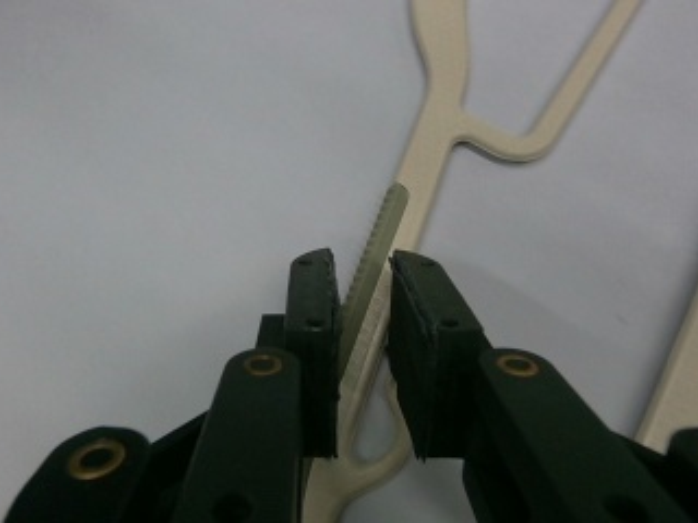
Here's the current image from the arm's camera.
(1) the spot at (343, 25) further from lens than the spot at (542, 382)
True or false?
Solution: True.
(2) Which is at a greater distance from the camera, the spot at (446, 410) or the spot at (345, 203)?
Solution: The spot at (345, 203).
(3) Measure how far the spot at (343, 25) and the spot at (542, 382) are from each other.
Solution: 12.3 cm.
(4) If I'm looking through this camera, how far away is the spot at (662, 151)?
Solution: 10.4 cm.
